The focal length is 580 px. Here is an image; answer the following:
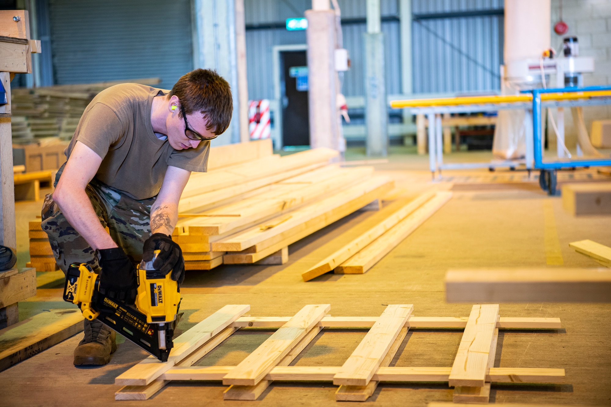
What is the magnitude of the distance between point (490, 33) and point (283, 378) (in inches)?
643

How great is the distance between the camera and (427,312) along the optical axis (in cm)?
298

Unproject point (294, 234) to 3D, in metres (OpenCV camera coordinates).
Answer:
(-0.08, 0.24, 4.34)

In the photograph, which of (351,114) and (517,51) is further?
(351,114)

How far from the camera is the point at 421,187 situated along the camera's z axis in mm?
8172

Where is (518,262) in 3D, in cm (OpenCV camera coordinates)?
(146, 41, 397)

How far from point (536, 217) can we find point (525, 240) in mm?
1081

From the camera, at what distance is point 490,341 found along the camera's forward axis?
7.61 ft

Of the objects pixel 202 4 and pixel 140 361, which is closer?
pixel 140 361

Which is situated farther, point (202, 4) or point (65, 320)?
point (202, 4)

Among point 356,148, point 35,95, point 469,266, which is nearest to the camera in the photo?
point 469,266

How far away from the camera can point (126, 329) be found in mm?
2258

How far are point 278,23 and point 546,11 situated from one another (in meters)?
10.9

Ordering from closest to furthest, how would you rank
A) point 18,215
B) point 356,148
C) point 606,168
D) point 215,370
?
point 215,370
point 18,215
point 606,168
point 356,148

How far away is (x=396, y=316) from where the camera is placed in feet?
8.87

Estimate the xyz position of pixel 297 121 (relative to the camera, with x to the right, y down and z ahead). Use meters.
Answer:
(-0.26, -2.56, 17.89)

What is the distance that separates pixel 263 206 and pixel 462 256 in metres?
1.53

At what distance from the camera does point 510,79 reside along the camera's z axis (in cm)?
803

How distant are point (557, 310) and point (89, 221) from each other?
2285 mm

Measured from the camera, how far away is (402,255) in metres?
4.37

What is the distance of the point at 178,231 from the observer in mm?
3594

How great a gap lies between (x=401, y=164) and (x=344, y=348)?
9480 mm

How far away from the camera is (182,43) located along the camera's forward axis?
1595cm
